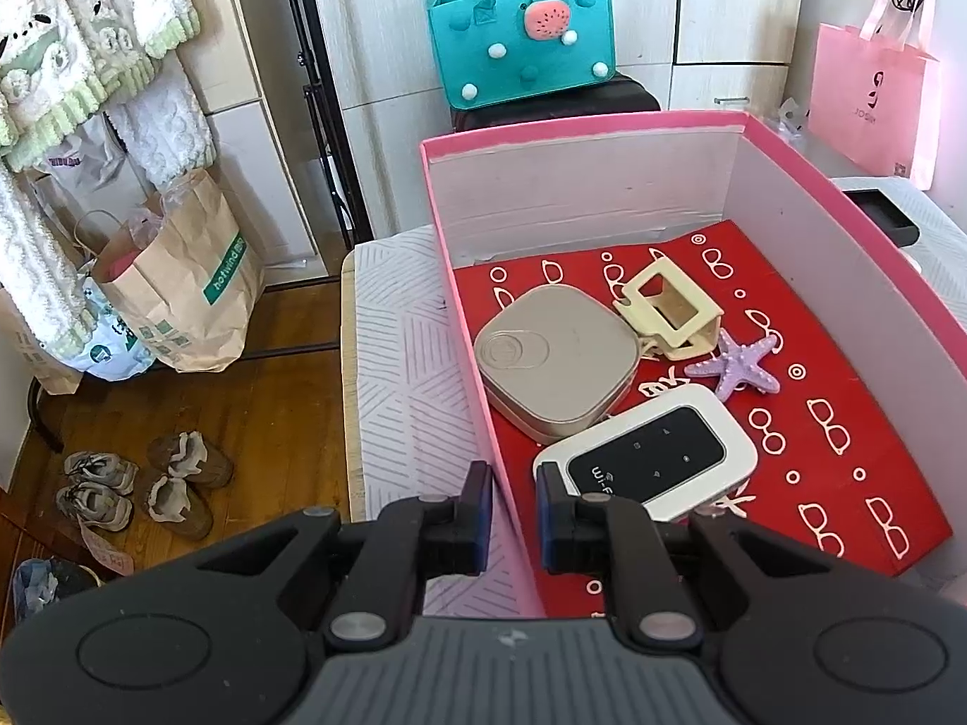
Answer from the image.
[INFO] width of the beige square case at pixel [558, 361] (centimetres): 7.5
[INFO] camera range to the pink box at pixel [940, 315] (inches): 6.8
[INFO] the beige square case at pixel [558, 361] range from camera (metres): 0.253
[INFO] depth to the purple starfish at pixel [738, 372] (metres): 0.252
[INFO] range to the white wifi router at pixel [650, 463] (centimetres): 22.6
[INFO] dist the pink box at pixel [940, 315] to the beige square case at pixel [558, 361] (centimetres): 18.6
